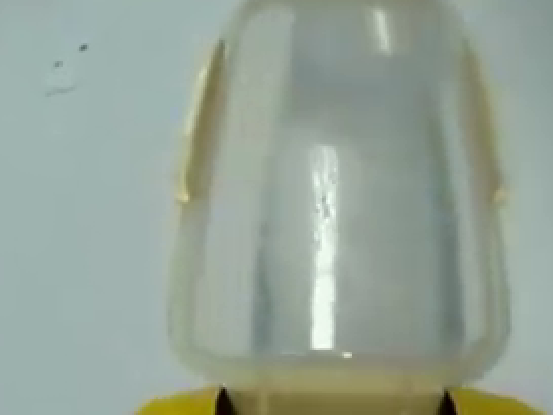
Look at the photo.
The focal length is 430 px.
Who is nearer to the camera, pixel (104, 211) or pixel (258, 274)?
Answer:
I'd say pixel (258, 274).
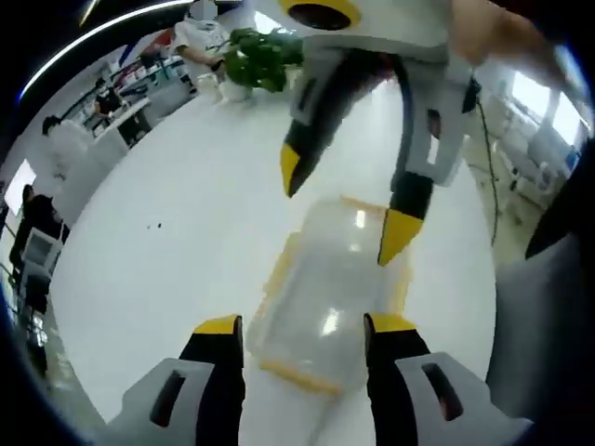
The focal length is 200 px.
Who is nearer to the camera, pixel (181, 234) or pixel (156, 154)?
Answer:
I'd say pixel (181, 234).
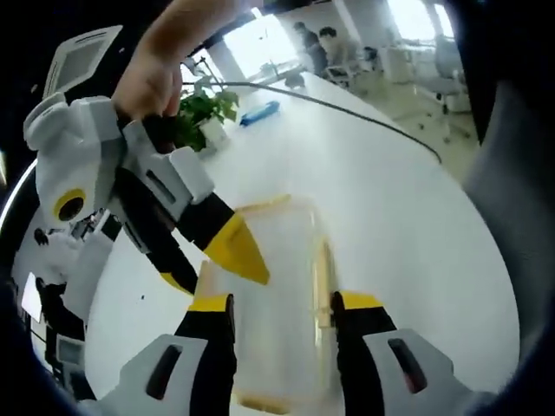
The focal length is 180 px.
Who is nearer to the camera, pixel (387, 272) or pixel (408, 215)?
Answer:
I'd say pixel (387, 272).
